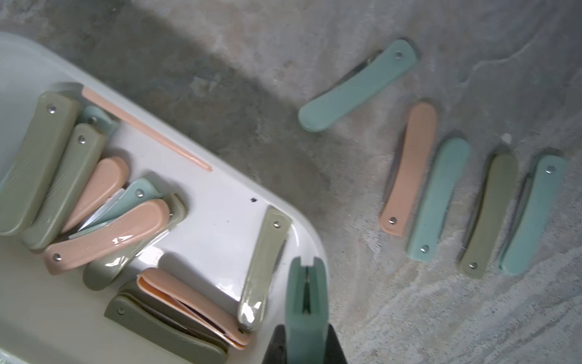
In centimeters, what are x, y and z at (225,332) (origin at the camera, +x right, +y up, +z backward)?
(-5.2, -11.3, -20.0)

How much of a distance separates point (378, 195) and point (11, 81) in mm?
274

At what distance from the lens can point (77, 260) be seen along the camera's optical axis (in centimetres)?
19.6

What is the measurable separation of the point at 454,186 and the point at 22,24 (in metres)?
0.350

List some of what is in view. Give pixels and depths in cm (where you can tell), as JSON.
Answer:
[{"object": "teal folding knife", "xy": [305, 295]}, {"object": "storage box", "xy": [213, 220], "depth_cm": 20.8}]

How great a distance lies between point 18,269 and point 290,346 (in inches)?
9.55

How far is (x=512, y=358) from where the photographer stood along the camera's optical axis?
23.4 cm

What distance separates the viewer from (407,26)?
20.0 centimetres

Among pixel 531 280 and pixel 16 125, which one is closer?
pixel 16 125

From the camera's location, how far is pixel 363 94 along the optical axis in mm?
202

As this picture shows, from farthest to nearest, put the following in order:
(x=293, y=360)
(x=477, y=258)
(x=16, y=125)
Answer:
1. (x=477, y=258)
2. (x=16, y=125)
3. (x=293, y=360)

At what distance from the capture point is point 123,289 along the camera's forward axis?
20.3 cm

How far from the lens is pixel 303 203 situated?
21.0 centimetres

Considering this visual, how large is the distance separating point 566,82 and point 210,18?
0.294m

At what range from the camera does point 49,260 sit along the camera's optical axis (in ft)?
0.642

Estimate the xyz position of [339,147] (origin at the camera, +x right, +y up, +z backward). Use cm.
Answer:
(4.0, 2.6, -20.8)

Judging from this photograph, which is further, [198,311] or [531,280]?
[531,280]

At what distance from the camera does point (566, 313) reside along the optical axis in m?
0.231
